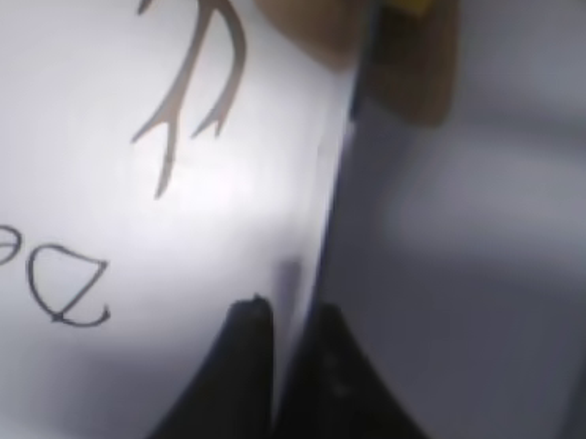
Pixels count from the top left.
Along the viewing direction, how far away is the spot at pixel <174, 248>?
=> About 14 centimeters
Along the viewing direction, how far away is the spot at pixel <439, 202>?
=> About 14 centimeters
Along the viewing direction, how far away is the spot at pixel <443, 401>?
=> About 14 centimeters
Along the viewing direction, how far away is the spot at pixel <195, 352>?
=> About 14 centimeters
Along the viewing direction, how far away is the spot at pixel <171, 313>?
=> About 14 centimeters
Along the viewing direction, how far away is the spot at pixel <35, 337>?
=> About 15 centimeters
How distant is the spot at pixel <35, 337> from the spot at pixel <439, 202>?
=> About 8 centimeters
